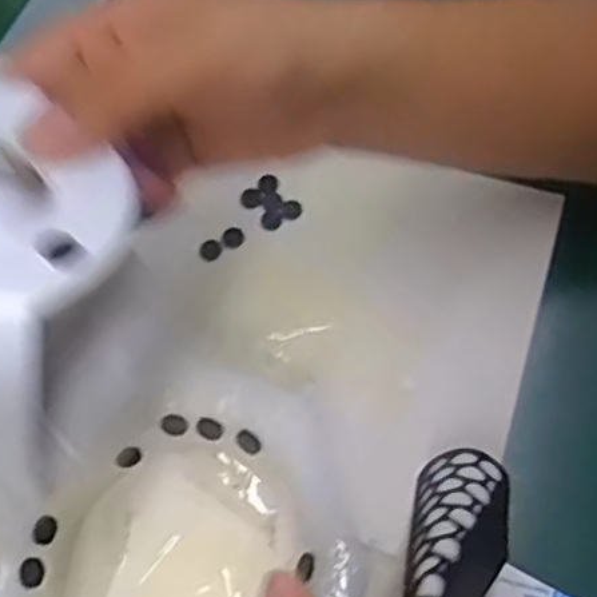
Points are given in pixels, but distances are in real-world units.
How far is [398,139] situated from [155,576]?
192 millimetres

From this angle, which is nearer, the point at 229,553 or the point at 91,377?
the point at 91,377

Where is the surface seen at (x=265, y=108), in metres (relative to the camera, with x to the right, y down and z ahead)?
(-0.010, -0.059, 0.264)

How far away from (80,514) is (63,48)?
0.567 ft

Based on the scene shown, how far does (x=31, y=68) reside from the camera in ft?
0.87

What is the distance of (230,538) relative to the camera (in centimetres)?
33.7

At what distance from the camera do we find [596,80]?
1.052 feet

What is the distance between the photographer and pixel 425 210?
0.40 m

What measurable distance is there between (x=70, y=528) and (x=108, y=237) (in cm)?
14.9

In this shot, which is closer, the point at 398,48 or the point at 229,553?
the point at 398,48

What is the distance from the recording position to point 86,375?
253 mm

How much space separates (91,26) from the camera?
0.26m

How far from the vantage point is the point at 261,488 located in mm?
340

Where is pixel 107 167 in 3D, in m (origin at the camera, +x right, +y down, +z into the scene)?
(-0.053, -0.037, 0.246)

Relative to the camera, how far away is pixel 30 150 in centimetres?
24.3

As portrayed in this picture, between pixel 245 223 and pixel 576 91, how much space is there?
16.3 centimetres

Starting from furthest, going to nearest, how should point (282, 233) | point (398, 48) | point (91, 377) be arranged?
point (282, 233)
point (398, 48)
point (91, 377)

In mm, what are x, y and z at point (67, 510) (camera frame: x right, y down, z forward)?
(-86, 80, 331)

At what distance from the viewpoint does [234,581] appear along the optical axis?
0.33m

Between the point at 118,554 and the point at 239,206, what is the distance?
164 mm

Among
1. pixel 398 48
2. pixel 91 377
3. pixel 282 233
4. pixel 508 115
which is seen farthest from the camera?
pixel 282 233

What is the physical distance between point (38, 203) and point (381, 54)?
0.409 feet
